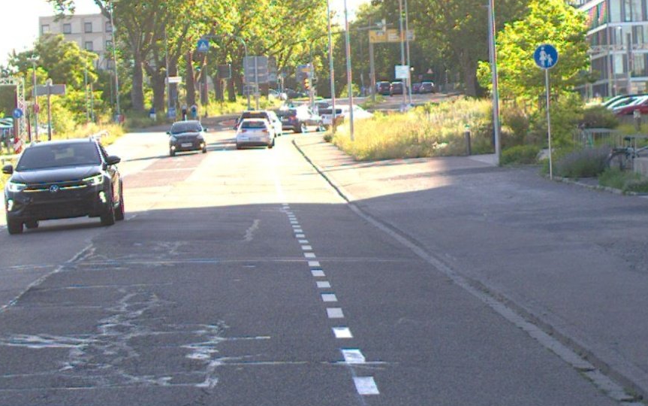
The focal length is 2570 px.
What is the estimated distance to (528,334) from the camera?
18362 millimetres

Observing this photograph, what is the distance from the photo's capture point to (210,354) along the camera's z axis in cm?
1702

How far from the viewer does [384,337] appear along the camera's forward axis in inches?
717

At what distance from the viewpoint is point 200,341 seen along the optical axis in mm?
18302

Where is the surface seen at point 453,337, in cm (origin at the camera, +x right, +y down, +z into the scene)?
(91, 94, 1816)

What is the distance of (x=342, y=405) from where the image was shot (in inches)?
545

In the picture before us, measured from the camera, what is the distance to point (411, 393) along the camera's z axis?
1449cm

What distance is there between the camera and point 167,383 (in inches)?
600

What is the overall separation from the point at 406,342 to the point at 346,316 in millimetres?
2329

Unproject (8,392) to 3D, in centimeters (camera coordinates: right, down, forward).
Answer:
(-183, 109, 1492)

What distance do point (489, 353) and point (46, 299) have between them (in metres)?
7.30

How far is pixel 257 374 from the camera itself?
51.3 feet

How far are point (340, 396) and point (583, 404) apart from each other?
4.52 ft

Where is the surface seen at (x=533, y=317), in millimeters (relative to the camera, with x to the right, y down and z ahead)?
(1601, 871, 19696)

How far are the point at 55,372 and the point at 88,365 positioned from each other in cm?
64

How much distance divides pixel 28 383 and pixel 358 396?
2.26m

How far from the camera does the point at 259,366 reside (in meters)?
16.2
